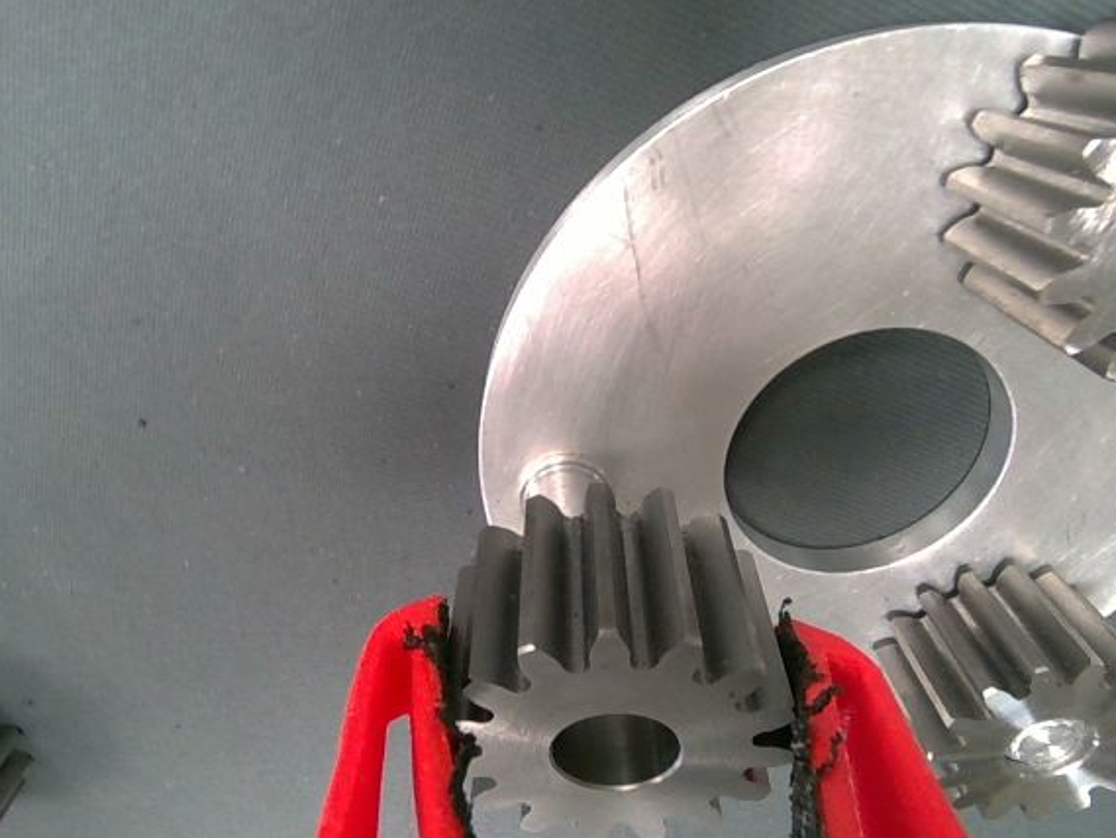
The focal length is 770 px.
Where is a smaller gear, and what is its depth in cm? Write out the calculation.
Location: (1020, 687)
Opposite edges: (966, 571), (1085, 805)
Span in the image = sqrt((1085 - 966)^2 + (805 - 571)^2) = 263 px
Physical span ≈ 4.7 cm
Distance = focal length * physical span / span in the image = 770 * 4.7 / 263 = 13.8 cm
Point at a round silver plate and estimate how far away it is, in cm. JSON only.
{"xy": [763, 230], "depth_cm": 11.7}
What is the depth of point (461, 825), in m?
0.069
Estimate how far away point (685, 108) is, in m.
0.111
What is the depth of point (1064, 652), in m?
0.130
